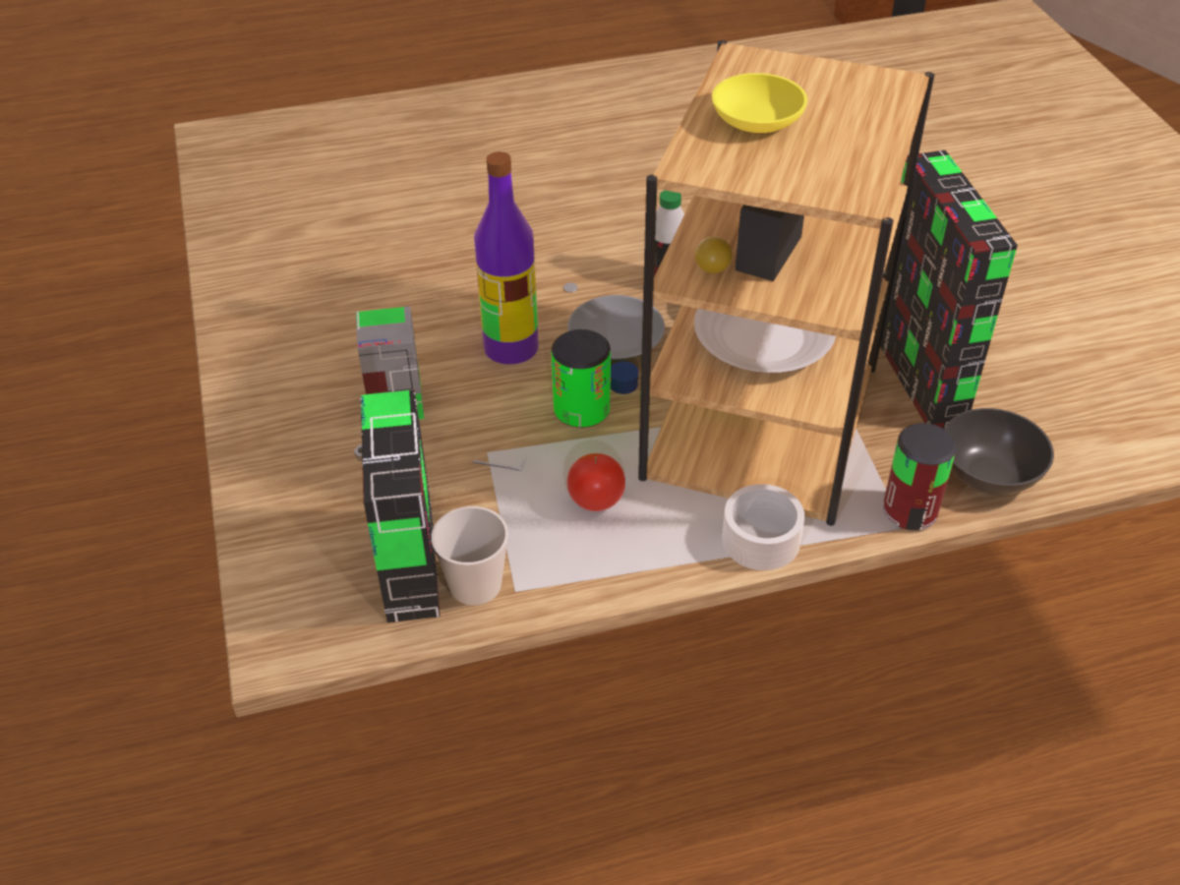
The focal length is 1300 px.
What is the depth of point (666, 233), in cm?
178.6
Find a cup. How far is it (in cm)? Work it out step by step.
Position in the image: (471, 545)
Edge pixels: (460, 601), (474, 506)
Size in the image = sqrt((474 - 460)^2 + (601 - 506)^2) = 96 px
Real size ≈ 10.7 cm
Depth = focal length * real size / size in the image = 1300 * 10.7 / 96 = 144.9 cm
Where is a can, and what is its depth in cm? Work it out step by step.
Position in the image: (581, 378)
Edge pixels: (581, 329), (581, 427)
Size in the image = 427 - 329 = 98 px
Real size ≈ 12.5 cm
Depth = focal length * real size / size in the image = 1300 * 12.5 / 98 = 165.8 cm
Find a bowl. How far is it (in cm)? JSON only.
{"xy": [999, 450], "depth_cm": 162.8}
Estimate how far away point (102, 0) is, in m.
4.476
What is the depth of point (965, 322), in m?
1.535
